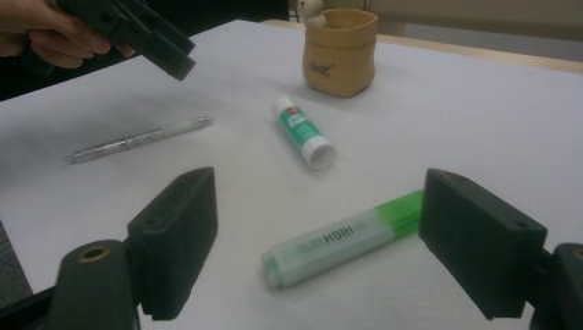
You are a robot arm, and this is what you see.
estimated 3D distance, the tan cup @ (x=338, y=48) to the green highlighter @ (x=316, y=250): 22.0 cm
